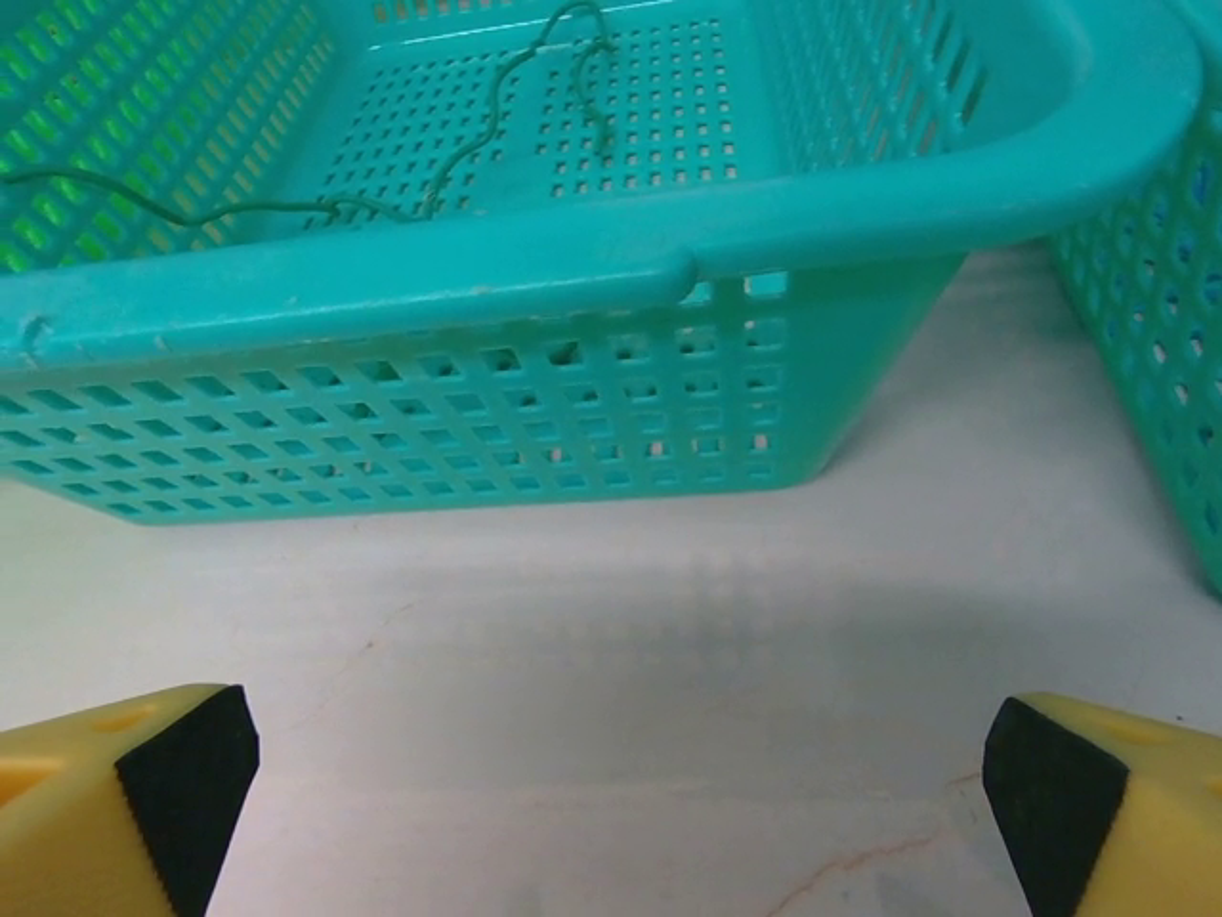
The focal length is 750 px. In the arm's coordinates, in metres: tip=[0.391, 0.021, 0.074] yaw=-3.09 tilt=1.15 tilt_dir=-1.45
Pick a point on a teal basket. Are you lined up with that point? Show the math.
Teal basket: at (760, 209)
Where the gripper would land if lowered vertically: (663, 837)
Error right in the image ≈ 0.022 m
Error up in the image ≈ 0.042 m
Image right, in the arm's axes = (cos(yaw), sin(yaw)) = (cos(-3.09), sin(-3.09)) = (-0.999, -0.052)
Image up, in the arm's axes = (-sin(yaw), cos(yaw)) = (0.052, -0.999)
Move = error right × image right + error up × image up = 0.022 × (-0.999, -0.052) + 0.042 × (0.052, -0.999) = (-0.020, -0.043) m
Goal = tip + move = (0.391, 0.021) + (-0.020, -0.043) = (0.371, -0.022) m
Length of the move = √((-0.020)² + (-0.043)²) = 0.047 m
Lined up (within 0.02 m)? 0.047 ≥ 0.02, so no
